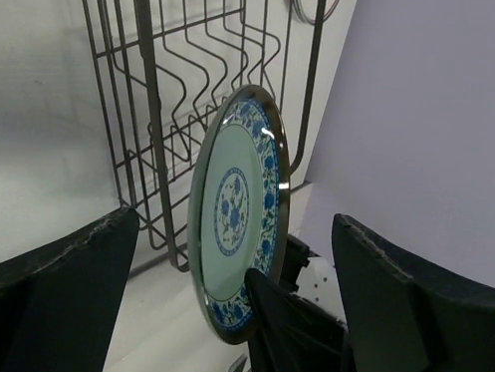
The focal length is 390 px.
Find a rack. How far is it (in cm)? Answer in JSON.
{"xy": [191, 21], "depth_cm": 41.1}
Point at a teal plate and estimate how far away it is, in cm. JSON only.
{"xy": [240, 188], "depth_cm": 25.8}
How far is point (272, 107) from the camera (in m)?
0.264
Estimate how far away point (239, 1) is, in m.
0.470
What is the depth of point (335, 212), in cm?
96.2
